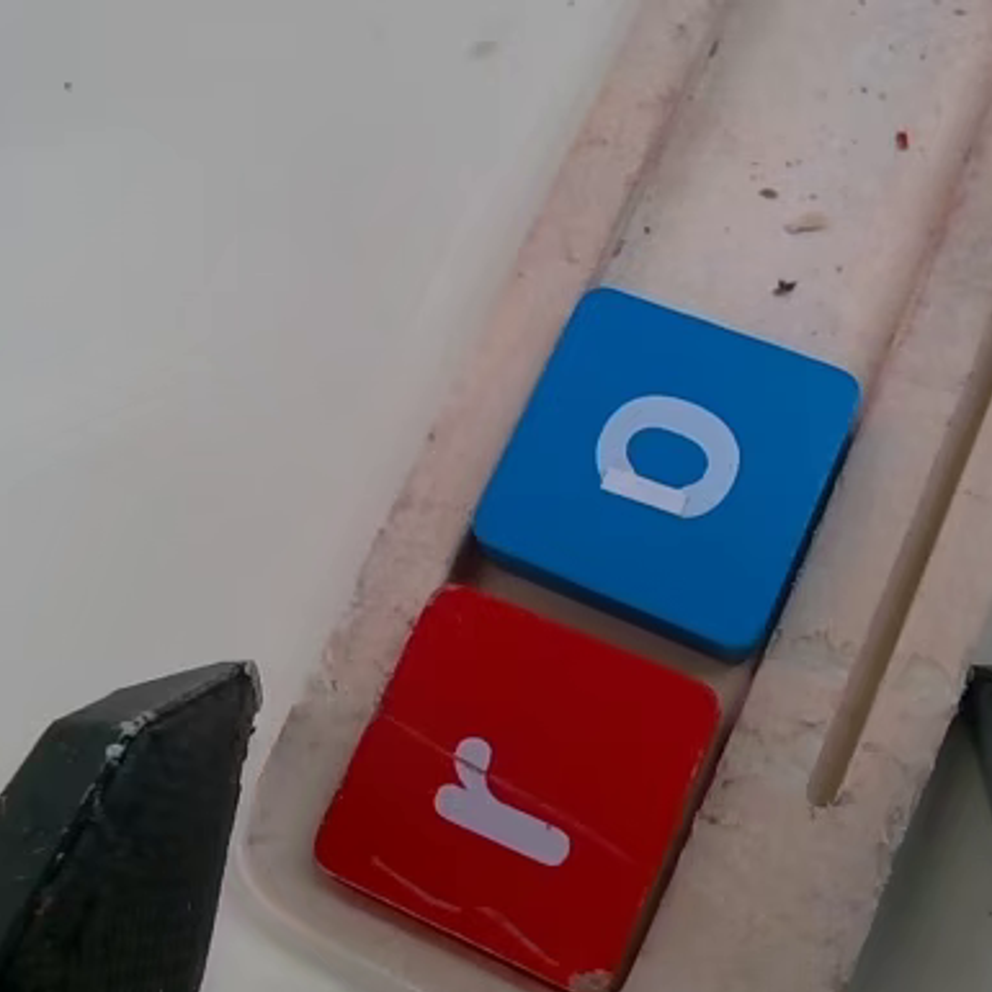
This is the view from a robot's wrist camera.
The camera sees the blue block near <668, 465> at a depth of 0.10 meters.
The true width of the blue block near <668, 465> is 0.03 meters.
